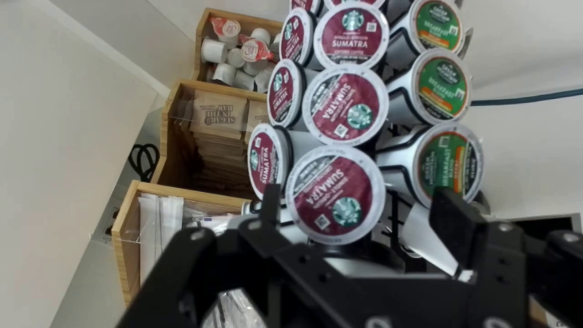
the depth at the burgundy-lidded coffee pod located at 334,196?
Answer: It's 7.1 in away.
depth of point 443,289
Answer: That's 3.6 in.
If I'm looking through this camera, how far away is point 211,114?
Answer: 15.7 in.
